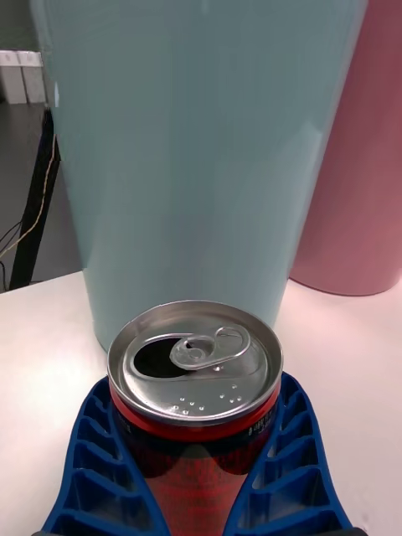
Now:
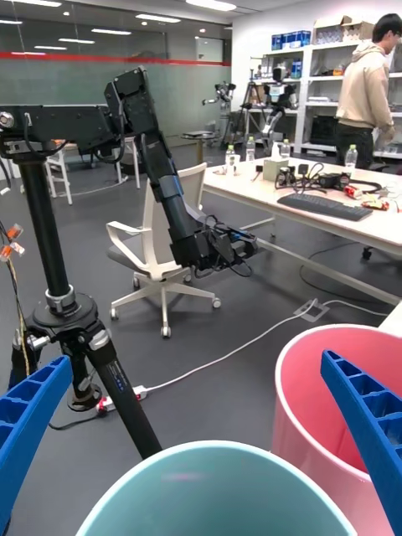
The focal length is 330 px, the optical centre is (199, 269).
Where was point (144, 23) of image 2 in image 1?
out of view
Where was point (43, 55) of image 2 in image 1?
out of view
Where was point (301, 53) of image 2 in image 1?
out of view
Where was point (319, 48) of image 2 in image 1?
out of view
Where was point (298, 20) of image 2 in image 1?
out of view
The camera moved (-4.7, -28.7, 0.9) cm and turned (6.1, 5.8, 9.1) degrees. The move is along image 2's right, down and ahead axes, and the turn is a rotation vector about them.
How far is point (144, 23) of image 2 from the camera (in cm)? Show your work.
In image 1: out of view, so can't triangulate
Depth by eye ≈ 627.9 cm
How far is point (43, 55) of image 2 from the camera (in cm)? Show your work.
In image 1: out of view, so can't triangulate
Depth by eye ≈ 570.9 cm
